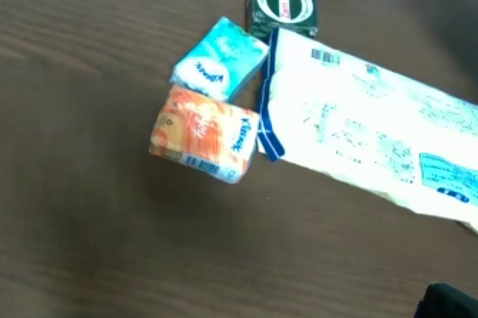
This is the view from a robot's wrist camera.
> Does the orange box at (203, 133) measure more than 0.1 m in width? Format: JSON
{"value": false}
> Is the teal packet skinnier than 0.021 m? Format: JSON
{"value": false}
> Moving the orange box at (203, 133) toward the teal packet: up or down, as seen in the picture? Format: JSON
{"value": "up"}
